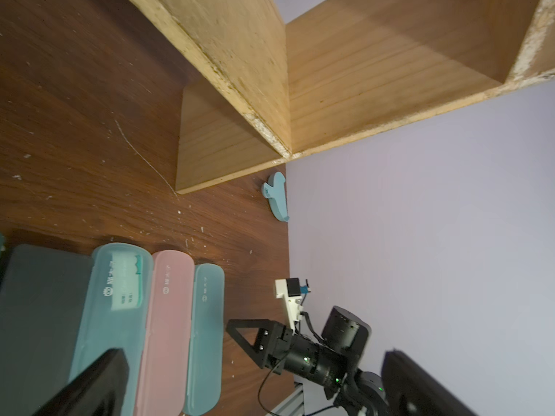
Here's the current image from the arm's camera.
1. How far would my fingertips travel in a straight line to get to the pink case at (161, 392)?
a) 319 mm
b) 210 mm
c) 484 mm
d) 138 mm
a) 319 mm
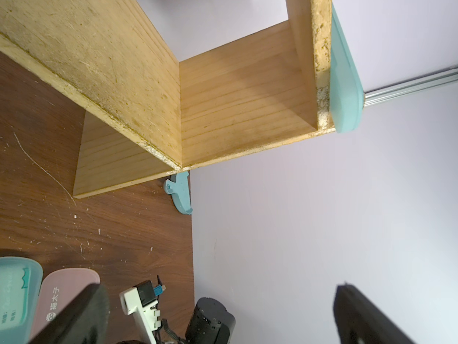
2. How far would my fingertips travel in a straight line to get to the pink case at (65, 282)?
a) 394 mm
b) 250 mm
a) 394 mm
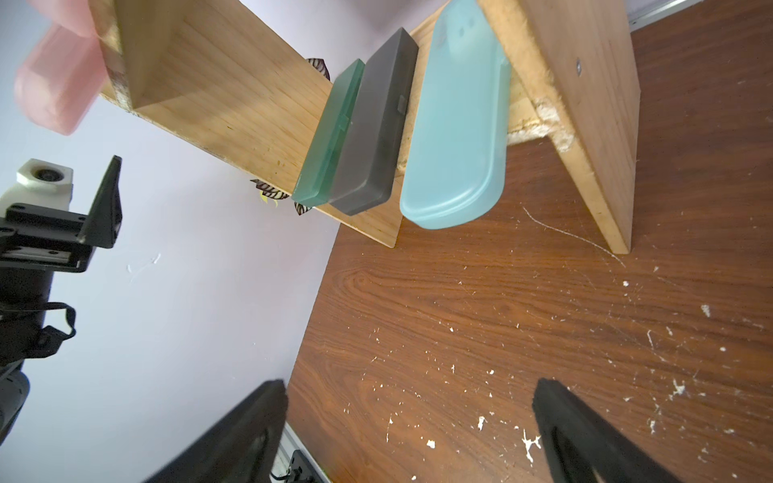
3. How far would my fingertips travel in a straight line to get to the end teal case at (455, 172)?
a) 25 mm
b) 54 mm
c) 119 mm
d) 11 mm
c) 119 mm
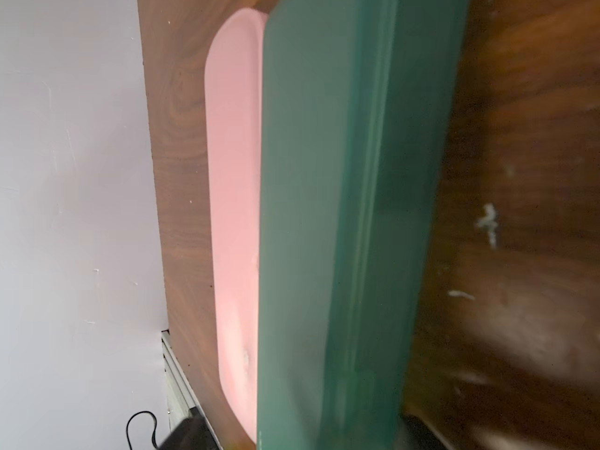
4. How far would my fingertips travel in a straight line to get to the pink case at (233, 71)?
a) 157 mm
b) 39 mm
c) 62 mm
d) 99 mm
a) 157 mm
